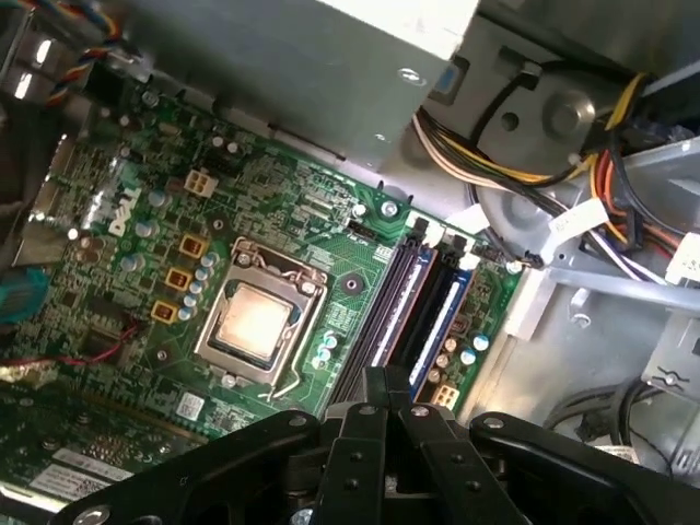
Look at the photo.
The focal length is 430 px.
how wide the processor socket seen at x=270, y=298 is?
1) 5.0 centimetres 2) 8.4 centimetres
1
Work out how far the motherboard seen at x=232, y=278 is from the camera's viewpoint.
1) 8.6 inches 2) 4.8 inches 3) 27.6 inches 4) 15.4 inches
1
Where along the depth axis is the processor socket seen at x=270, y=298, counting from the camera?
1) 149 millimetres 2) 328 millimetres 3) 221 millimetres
3
